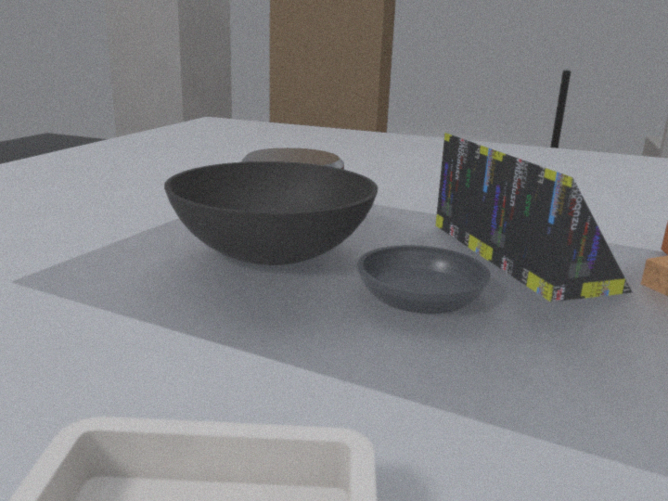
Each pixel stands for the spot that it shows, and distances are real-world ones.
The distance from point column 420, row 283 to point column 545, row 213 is 7.7 centimeters.
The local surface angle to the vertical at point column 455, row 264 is 27 deg.
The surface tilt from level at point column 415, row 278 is 0 deg.
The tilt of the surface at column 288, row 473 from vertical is 0 deg.
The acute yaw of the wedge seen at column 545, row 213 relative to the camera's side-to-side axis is 72 deg.
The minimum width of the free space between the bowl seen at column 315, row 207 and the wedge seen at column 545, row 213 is 6.4 centimeters.
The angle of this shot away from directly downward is 70 deg.
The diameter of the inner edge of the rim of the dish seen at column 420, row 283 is 6.6 centimeters.
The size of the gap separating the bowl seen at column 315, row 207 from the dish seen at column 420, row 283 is 1.7 centimeters.
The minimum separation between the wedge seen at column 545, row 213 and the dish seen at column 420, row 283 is 2.9 centimeters.
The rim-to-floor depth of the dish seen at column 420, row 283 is 1.2 centimeters.
